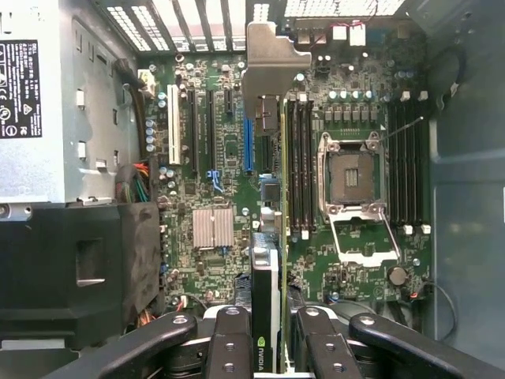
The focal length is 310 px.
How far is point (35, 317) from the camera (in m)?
0.207
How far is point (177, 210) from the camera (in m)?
0.350
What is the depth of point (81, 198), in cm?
22.6
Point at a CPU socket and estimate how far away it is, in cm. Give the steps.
Pixel: (351, 165)
Endpoints: (345, 140), (365, 265)
Size in the image = sqrt((365 - 345)^2 + (265 - 140)^2) = 127 px
Actual size: about 13.9 cm
Depth = focal length * actual size / size in the image = 310 * 13.9 / 127 = 33.9 cm
